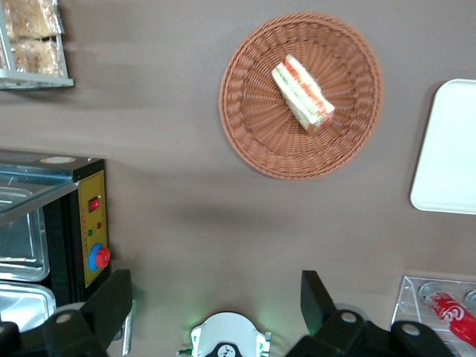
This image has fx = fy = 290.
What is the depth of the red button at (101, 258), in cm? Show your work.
Physical span ≈ 4.1 cm
Edge pixels: (99, 267), (105, 248)
Apparent span = √((105 − 99)² + (267 − 248)²) = 20 px
Distance = focal length × physical span / apparent span = 290 × 4.1 / 20 = 59.5 cm
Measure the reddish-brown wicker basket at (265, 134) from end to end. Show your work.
Physical span ≈ 29.8 cm
Edge pixels: (241, 156), (361, 36)
Apparent span = √((361 − 241)² + (156 − 36)²) = 170 px
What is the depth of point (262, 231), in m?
0.654
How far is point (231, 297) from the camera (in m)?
0.705
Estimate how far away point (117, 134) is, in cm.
61.0
